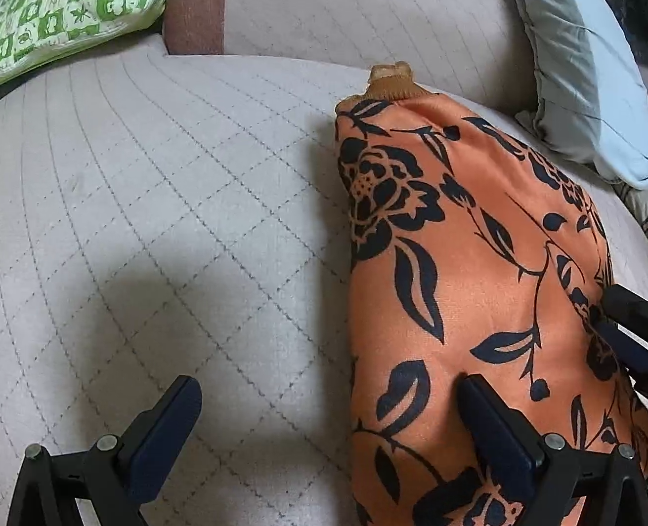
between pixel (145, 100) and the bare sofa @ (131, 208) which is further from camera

Pixel (145, 100)

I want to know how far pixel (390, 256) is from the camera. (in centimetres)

About 10.7 cm

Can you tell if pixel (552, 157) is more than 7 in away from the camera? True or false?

True

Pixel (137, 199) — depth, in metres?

About 0.155 m

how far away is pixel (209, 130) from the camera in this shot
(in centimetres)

About 19.5 cm

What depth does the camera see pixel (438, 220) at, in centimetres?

About 11.0 cm

